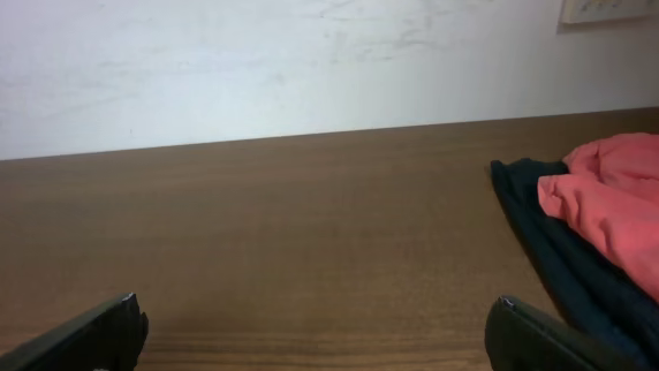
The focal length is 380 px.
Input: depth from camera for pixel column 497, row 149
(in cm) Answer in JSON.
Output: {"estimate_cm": 52.9}
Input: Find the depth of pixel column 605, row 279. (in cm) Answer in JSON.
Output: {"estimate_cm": 29.3}
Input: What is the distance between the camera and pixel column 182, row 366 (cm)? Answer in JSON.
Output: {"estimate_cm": 27.5}
